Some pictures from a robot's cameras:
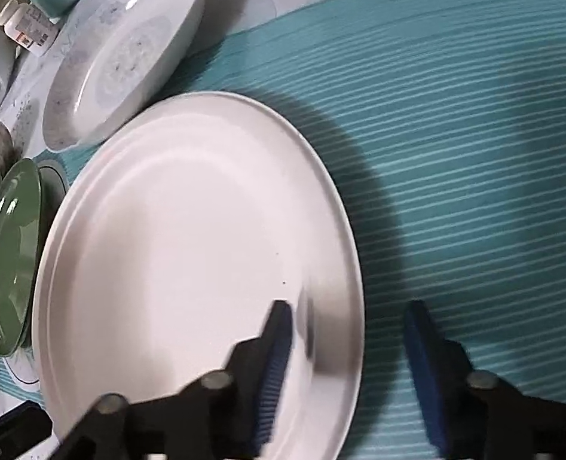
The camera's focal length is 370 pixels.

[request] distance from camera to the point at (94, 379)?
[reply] Maybe 189 mm.
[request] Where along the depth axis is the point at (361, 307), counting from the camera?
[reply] That's 113 mm.
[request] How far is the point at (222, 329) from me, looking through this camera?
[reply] About 155 mm.
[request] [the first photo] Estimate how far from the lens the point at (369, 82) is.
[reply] It's roughly 154 mm from the lens.
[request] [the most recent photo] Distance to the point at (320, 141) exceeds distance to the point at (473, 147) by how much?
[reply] by 32 mm
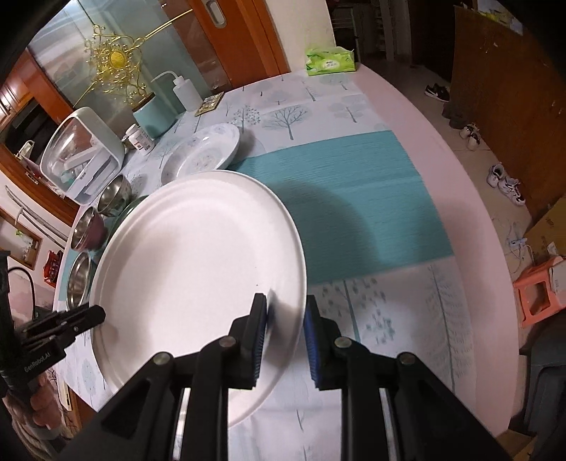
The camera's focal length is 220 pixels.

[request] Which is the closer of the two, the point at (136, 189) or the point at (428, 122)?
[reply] The point at (428, 122), by the look of it.
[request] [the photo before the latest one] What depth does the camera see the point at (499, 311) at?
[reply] Around 110 mm.
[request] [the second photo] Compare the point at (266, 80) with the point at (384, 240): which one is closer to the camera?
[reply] The point at (384, 240) is the nearer one.
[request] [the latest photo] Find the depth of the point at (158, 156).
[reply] The point at (158, 156) sits about 472 mm away.
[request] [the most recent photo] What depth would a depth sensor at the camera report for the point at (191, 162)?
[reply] Somewhere near 393 mm.
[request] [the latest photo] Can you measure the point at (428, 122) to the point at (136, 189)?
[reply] About 659 mm apart.
